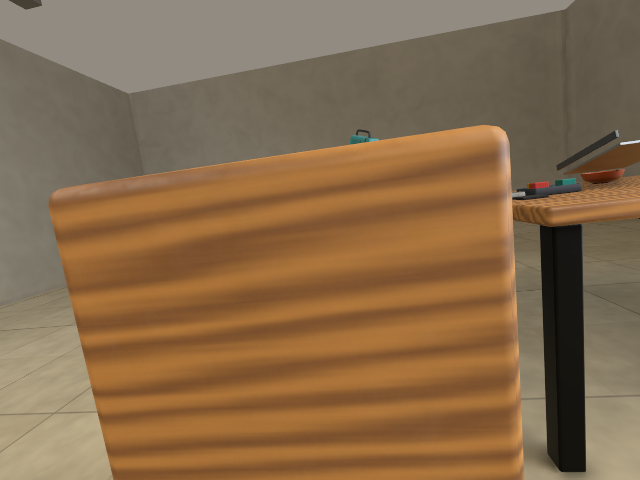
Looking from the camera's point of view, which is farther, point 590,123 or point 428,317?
point 590,123

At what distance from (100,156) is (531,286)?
697.5 centimetres

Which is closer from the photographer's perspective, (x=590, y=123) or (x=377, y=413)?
(x=377, y=413)

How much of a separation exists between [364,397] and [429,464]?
0.097 m

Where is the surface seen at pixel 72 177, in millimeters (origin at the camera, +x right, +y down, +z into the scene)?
(-4151, -1048, 5265)

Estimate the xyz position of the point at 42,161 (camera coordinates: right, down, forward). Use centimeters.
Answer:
(-423.6, -119.8, 479.2)

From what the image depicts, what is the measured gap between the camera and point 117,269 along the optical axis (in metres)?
0.336

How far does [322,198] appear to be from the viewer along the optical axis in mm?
297

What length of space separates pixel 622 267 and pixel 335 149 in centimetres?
330.8

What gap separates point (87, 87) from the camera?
5.760 meters

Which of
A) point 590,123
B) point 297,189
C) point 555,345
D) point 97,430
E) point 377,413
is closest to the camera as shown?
point 297,189

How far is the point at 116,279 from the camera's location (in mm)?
338

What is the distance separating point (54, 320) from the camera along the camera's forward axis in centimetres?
307.0

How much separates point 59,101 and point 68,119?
283mm

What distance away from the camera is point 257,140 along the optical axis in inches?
259.64

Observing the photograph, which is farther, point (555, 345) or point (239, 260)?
point (555, 345)

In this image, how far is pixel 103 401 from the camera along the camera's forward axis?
36.3cm

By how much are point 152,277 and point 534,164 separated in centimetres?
723.7

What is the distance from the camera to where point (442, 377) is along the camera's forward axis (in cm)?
30.7

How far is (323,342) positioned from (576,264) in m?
0.814

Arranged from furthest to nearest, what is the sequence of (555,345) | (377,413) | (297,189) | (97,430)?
(97,430), (555,345), (377,413), (297,189)

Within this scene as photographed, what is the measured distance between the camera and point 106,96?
6185 millimetres

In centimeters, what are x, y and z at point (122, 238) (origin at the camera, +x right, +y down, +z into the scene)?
(-20.7, -0.2, 33.0)
